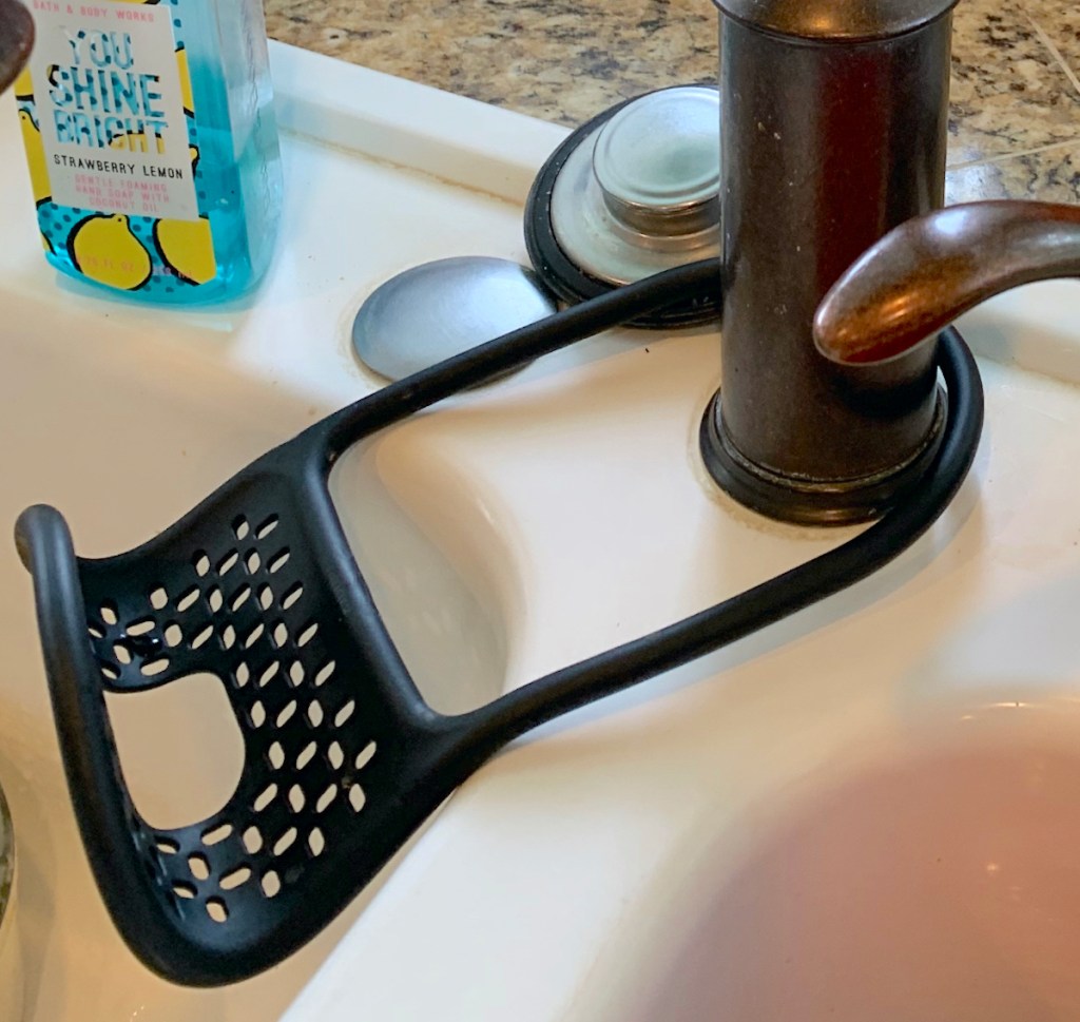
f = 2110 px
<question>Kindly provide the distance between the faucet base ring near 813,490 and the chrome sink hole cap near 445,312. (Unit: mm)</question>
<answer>About 118 millimetres</answer>
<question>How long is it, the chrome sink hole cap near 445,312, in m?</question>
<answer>About 0.051 metres</answer>
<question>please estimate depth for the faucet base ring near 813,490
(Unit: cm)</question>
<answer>About 48.4 centimetres</answer>
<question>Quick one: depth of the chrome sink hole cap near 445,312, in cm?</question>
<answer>About 54.7 centimetres</answer>
